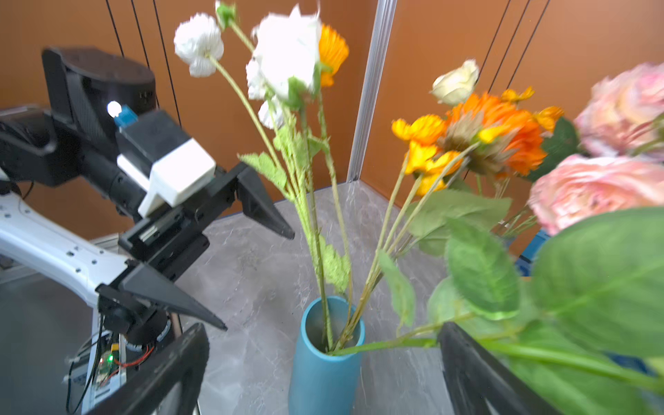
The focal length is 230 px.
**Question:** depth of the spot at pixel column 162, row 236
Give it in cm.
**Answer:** From where the picture was taken, the spot at pixel column 162, row 236 is about 20 cm away.

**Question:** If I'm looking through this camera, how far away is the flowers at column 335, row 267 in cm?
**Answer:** The camera depth at the flowers at column 335, row 267 is 25 cm.

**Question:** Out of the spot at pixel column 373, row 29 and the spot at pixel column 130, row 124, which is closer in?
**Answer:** Of the spot at pixel column 130, row 124 and the spot at pixel column 373, row 29, the one nearer the lens is the spot at pixel column 130, row 124.

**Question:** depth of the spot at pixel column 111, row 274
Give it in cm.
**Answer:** The spot at pixel column 111, row 274 sits 34 cm from the camera.

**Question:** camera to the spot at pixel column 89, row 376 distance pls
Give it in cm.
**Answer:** The z-distance from the camera to the spot at pixel column 89, row 376 is 36 cm.

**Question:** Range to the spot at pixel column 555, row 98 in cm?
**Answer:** The spot at pixel column 555, row 98 is at a depth of 50 cm.

